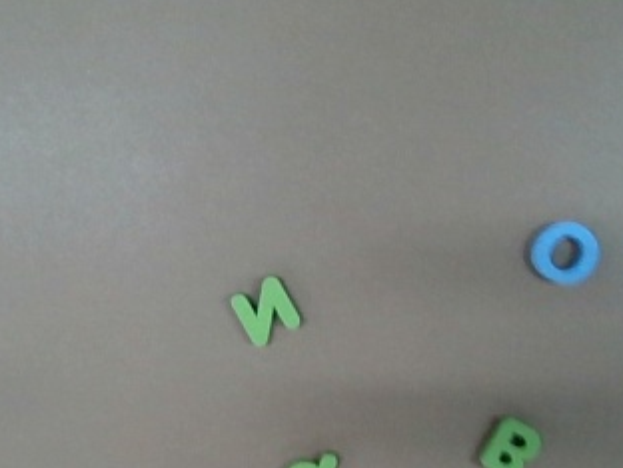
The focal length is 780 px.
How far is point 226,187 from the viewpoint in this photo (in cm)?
42.9

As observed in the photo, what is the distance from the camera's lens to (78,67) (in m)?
0.426

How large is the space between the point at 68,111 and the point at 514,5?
0.799 feet

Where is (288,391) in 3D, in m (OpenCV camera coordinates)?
(-0.014, 0.089, 0.435)

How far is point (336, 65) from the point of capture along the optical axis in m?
0.427

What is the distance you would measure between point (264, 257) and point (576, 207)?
0.169 m

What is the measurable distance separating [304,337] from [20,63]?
218mm

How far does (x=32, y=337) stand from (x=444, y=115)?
0.261 meters

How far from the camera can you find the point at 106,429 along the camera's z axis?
435mm

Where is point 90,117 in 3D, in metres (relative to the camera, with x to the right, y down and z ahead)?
(-0.122, -0.064, 0.427)

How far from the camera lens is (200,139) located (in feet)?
1.404

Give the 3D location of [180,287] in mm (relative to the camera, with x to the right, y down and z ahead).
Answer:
(-74, 30, 432)

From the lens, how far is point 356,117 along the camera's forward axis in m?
0.429

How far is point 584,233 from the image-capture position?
42.5 centimetres

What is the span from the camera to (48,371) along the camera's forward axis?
433mm

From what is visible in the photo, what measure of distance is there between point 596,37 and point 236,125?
0.632 feet

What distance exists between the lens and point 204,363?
17.08 inches

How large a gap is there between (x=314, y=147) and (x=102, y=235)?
127 mm
